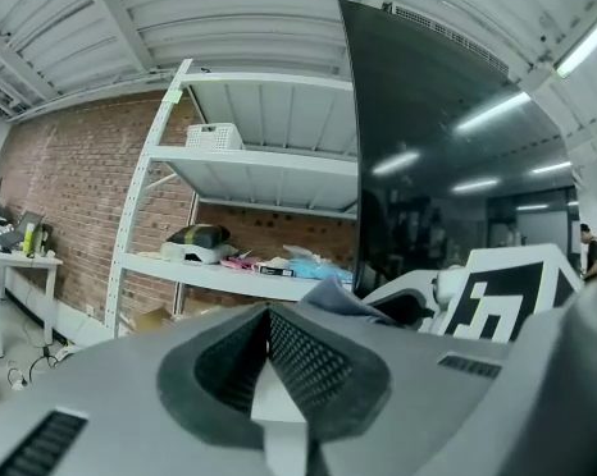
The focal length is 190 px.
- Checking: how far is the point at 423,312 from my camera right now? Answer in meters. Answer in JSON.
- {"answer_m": 0.160}
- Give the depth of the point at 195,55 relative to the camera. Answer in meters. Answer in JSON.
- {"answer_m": 1.192}
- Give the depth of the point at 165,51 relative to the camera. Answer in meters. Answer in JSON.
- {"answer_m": 1.075}
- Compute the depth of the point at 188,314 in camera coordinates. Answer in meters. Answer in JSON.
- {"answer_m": 0.697}
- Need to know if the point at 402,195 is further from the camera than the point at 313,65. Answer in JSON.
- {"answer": false}
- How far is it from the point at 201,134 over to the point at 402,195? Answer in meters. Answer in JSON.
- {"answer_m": 0.848}
